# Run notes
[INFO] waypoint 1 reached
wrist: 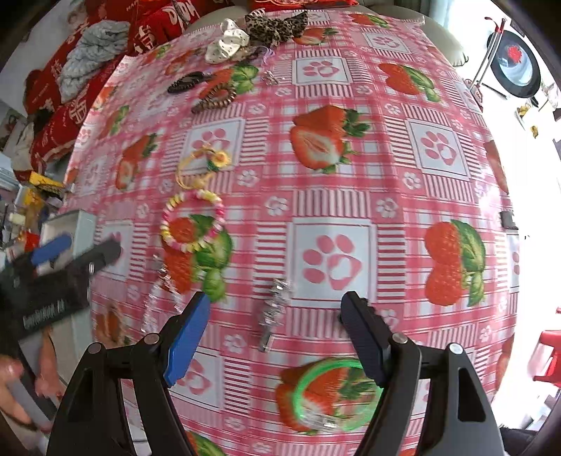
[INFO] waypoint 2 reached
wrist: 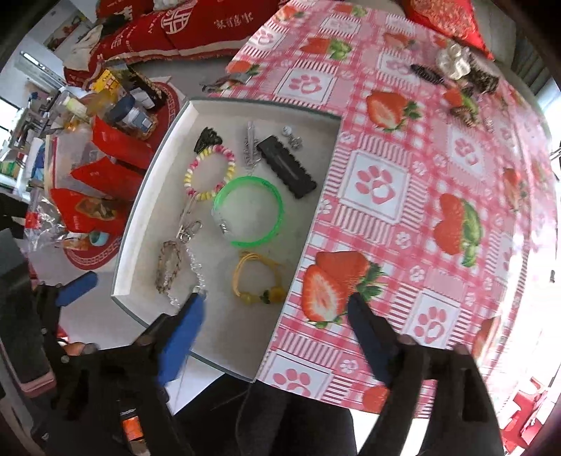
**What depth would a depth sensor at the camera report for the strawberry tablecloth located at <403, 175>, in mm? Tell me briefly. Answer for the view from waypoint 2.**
211 mm.

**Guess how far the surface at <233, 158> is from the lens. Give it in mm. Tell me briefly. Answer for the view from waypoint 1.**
Approximately 205 mm.

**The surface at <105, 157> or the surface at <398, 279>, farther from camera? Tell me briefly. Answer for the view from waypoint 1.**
That would be the surface at <105, 157>.

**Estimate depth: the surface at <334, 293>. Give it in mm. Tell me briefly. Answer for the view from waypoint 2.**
Close to 211 mm.

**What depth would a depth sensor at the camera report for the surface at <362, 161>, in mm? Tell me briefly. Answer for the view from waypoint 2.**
222 mm.

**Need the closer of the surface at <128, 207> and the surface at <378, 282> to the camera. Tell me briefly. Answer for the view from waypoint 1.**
The surface at <378, 282> is nearer.

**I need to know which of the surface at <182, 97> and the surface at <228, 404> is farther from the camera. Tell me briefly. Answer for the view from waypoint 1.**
It would be the surface at <182, 97>.

